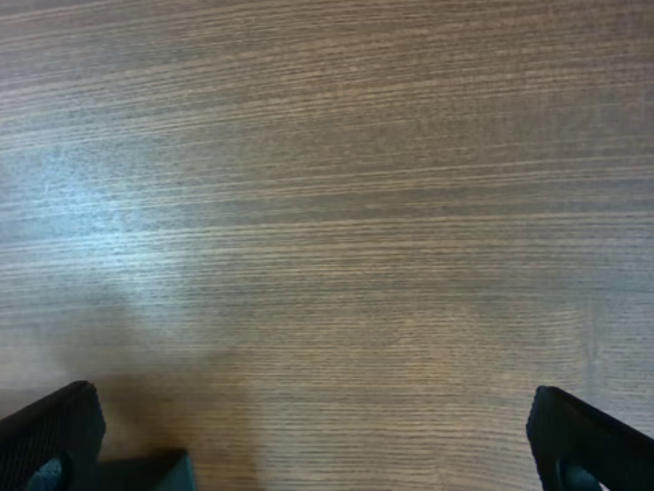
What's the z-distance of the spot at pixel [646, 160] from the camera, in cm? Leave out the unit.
21.7
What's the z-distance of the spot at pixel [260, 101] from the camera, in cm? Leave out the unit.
23.9
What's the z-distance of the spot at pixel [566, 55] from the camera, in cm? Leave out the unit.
21.9
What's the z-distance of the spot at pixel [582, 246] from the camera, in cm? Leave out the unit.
22.3
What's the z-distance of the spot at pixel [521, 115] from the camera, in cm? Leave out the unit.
22.3
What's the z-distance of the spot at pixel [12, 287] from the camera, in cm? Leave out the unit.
26.4
